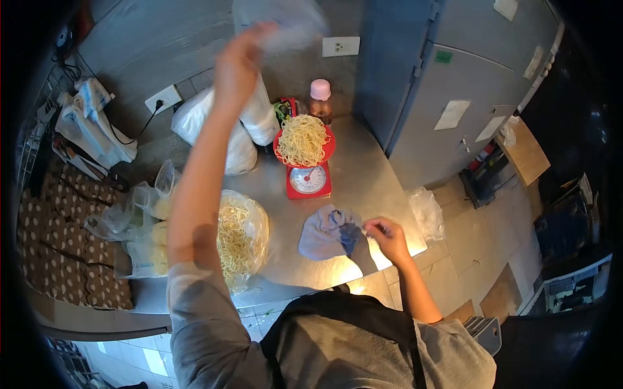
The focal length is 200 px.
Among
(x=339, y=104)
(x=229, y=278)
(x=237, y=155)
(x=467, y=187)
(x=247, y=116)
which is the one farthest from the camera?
(x=467, y=187)

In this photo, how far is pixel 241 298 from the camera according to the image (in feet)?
1.646

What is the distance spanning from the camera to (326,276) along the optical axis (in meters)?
0.538

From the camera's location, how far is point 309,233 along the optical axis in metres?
0.565

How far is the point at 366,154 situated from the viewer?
68.5 centimetres

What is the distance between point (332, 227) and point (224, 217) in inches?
12.07

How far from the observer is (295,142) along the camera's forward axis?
1.514 ft

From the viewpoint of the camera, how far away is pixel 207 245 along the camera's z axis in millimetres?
241

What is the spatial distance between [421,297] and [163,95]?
85.6 cm

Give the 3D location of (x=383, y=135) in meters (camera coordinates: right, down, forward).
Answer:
(0.247, -0.229, 0.663)

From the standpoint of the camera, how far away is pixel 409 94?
18.01 inches

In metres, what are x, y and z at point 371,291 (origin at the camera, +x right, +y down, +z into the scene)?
(0.402, 0.656, 1.268)

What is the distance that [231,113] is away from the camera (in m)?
0.208

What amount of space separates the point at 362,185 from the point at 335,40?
48.0 centimetres

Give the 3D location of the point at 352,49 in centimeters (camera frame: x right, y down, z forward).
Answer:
(11.8, -47.0, 48.4)

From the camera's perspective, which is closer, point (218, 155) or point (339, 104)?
point (218, 155)

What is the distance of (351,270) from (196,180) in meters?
0.468

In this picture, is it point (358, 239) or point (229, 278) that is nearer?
point (229, 278)

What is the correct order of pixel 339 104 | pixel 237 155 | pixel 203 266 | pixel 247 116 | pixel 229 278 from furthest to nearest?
1. pixel 339 104
2. pixel 237 155
3. pixel 247 116
4. pixel 229 278
5. pixel 203 266

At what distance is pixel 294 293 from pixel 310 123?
1.516ft

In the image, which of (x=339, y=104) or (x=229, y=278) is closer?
(x=229, y=278)

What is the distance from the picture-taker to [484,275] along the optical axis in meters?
1.091

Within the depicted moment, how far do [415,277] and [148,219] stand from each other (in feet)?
2.701
